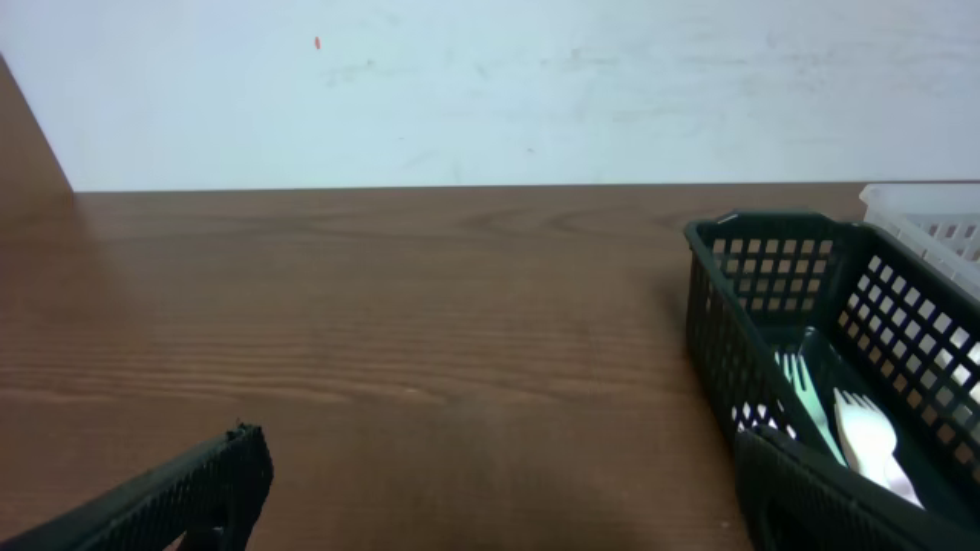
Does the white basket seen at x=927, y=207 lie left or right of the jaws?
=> right
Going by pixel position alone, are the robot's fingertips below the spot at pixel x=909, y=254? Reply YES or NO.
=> YES
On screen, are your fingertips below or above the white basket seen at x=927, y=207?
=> below
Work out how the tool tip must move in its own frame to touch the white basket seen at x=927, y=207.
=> 12.8 in right; 1.7 in down; 11.2 in forward
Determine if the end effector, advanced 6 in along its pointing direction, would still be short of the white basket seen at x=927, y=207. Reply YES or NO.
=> YES
